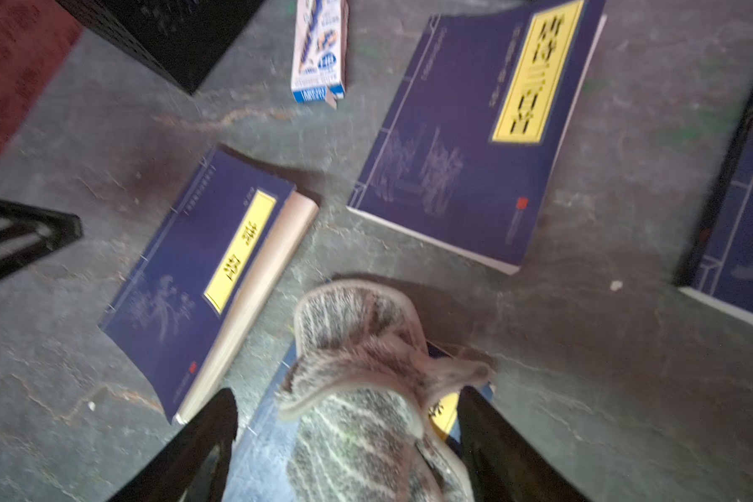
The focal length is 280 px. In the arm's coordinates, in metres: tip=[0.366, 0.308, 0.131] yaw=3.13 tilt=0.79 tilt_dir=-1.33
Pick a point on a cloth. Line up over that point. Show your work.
Cloth: at (361, 391)
Where the gripper would land: (372, 384)
Error right in the picture ≈ -0.006 m
Error up in the picture ≈ -0.004 m
Picture right, in the arm's axes = (cos(yaw), sin(yaw)) = (cos(3.13), sin(3.13)) = (-1.000, 0.012)
Picture up, in the arm's axes = (-sin(yaw), cos(yaw)) = (-0.012, -1.000)
Move = error right · picture right + error up · picture up = -0.006 · (-1.000, 0.012) + (-0.004) · (-0.012, -1.000) = (0.006, 0.004) m
Target = tip + move = (0.366, 0.308) + (0.006, 0.004) = (0.372, 0.312) m
Length of the move = √(0.006² + 0.004²) = 0.007 m
Lined up before the move (within 0.02 m)? 0.007 < 0.02, so yes
